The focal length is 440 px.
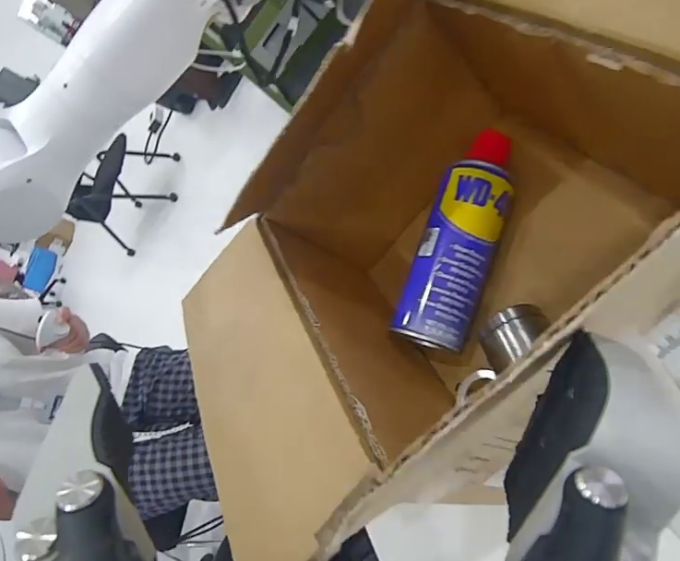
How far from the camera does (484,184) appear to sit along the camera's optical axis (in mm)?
377

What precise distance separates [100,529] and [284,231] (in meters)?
0.39

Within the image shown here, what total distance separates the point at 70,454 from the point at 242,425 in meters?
0.24

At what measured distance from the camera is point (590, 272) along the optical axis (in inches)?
13.39

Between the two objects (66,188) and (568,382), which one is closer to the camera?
(568,382)

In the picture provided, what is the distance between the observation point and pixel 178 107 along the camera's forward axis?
3.03 meters

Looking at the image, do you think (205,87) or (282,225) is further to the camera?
(205,87)

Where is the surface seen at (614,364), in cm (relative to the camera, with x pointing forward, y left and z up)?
(8.4, -5.4, -1.6)

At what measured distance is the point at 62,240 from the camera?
161.72 inches

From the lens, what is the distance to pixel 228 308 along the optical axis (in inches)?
15.62

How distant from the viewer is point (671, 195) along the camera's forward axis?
0.28 metres

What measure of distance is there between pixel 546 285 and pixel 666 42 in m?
0.20

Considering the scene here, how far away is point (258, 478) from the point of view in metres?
0.28

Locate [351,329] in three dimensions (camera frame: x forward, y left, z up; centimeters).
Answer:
(36.1, -0.6, -4.1)

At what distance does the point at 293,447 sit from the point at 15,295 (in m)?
3.82

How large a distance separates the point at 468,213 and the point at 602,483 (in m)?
0.33

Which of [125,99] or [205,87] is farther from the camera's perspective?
[205,87]

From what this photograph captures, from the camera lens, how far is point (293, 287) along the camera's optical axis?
1.189 ft

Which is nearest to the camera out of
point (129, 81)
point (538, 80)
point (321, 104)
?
point (538, 80)

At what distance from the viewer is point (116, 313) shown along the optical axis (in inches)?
107.33

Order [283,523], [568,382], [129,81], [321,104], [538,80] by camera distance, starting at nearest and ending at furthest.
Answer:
[568,382]
[283,523]
[538,80]
[321,104]
[129,81]

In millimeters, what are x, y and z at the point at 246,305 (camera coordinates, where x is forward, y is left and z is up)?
(379, 84, -22)

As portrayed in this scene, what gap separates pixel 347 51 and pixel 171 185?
2.74 metres
